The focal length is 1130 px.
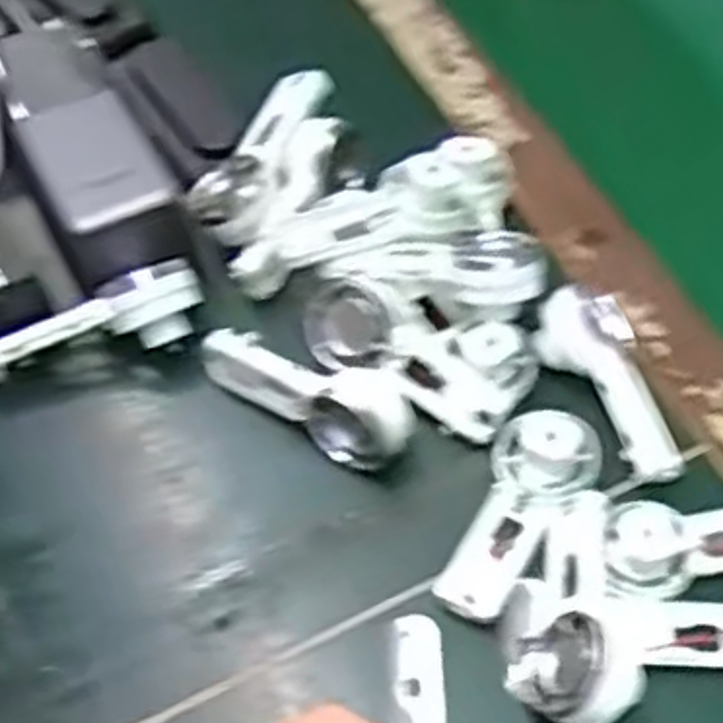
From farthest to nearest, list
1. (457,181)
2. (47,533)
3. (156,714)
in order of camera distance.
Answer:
(457,181) → (47,533) → (156,714)

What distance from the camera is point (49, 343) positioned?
49.9cm

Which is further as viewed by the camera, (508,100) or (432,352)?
(508,100)

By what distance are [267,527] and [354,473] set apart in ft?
0.139

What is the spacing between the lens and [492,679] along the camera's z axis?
41.8 centimetres

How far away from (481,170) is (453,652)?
229 millimetres

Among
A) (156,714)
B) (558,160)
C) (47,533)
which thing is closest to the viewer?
(156,714)

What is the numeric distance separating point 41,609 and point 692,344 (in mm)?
296

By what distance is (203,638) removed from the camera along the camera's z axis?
17.07 inches

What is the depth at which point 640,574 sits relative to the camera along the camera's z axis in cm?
41.7

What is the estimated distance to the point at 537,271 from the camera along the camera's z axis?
0.469 m

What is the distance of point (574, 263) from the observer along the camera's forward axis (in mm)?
533

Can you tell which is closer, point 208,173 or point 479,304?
point 479,304

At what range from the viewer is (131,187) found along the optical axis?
1.670ft

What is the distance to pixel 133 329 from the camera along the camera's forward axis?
1.636 feet

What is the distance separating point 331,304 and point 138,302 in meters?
0.080

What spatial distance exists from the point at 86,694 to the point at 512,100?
36.7 centimetres

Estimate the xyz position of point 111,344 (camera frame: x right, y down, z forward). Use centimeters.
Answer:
(-10.8, -0.6, 51.1)

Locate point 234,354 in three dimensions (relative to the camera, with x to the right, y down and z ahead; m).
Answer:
(-0.053, -0.002, 0.487)

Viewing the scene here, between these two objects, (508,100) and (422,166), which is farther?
(508,100)

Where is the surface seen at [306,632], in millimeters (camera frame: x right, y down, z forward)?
(-21, 104, 432)

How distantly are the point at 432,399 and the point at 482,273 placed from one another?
0.057 meters

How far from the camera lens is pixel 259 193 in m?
0.526
